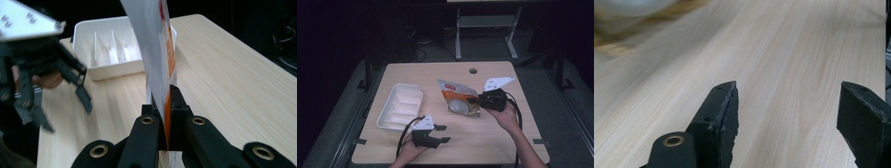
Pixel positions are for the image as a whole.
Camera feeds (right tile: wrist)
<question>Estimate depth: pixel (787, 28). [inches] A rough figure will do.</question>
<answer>~11 in.</answer>
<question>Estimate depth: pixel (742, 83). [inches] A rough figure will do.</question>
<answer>~9 in.</answer>
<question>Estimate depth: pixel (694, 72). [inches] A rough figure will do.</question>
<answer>~9 in.</answer>
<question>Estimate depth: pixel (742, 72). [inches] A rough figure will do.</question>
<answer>~9 in.</answer>
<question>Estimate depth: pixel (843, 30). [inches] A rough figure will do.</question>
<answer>~11 in.</answer>
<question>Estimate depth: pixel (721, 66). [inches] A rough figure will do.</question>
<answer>~10 in.</answer>
